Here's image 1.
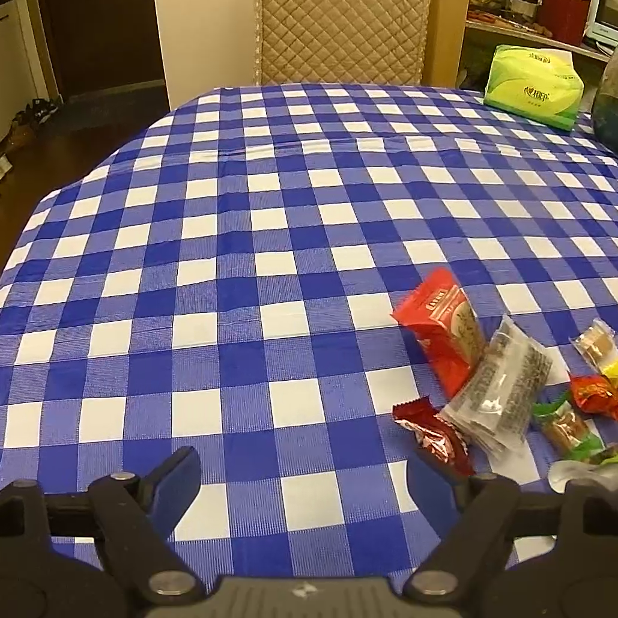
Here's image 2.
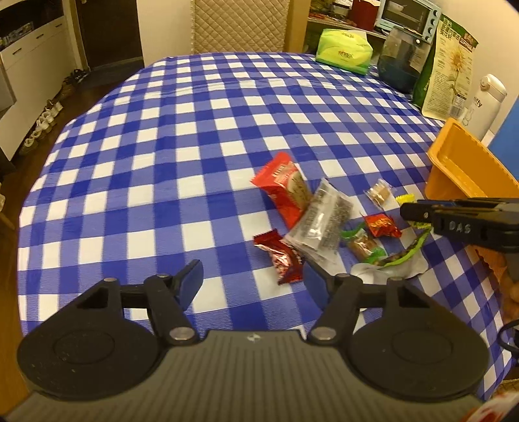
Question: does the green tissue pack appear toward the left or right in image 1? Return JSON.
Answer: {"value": "right"}

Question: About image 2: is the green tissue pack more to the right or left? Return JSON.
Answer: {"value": "right"}

